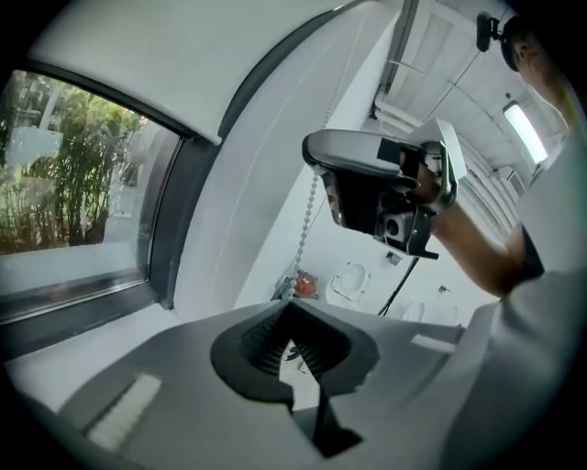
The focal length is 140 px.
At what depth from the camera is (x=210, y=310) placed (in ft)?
1.15

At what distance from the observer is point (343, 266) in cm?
148.1

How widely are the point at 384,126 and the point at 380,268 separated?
6.208 feet

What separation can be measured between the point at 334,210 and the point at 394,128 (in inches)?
88.67

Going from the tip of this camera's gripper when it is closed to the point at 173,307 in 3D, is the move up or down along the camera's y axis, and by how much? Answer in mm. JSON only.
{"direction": "down", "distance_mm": 241}

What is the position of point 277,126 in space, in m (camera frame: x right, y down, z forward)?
(-0.028, -0.240, 0.267)

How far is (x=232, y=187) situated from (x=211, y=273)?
23.0 cm

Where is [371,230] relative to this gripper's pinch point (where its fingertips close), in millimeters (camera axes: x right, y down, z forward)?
(92, -55, 46)

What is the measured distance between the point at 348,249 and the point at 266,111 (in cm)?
157.6

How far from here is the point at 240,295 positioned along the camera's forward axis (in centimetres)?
31.8

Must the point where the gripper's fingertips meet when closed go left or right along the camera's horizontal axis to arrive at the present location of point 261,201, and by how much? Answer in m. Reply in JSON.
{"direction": "left", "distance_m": 0.067}

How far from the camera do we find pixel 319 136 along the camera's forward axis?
9.2cm

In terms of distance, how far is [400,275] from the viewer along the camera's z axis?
1.48m

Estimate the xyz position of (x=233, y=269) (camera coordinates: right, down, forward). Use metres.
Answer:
(-0.135, 0.089, 0.313)

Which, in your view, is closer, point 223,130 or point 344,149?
point 344,149

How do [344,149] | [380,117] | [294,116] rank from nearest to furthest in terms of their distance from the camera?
[344,149]
[294,116]
[380,117]

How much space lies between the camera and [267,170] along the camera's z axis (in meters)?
0.28

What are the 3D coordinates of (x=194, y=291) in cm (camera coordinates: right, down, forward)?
(-29.6, 18.5, 36.4)

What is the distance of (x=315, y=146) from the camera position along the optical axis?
9.4cm

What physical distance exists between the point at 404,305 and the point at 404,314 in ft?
0.46

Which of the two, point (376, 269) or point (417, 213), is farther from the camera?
point (376, 269)

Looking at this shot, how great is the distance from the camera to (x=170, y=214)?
0.33 m

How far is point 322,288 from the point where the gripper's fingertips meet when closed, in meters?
1.66

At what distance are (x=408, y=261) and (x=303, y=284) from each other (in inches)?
57.26

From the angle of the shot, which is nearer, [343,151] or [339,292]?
[343,151]

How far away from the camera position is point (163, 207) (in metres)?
0.34

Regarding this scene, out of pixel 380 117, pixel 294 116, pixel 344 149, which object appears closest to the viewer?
pixel 344 149
